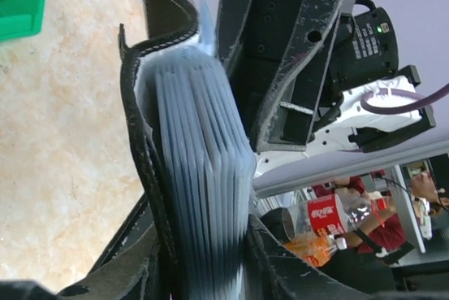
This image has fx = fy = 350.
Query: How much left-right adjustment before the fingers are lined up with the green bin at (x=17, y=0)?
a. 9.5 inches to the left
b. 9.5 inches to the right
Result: a. 9.5 inches to the left
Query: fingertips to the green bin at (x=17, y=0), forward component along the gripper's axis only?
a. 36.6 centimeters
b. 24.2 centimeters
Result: a. 36.6 centimeters
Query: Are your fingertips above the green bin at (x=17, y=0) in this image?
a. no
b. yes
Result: a. no
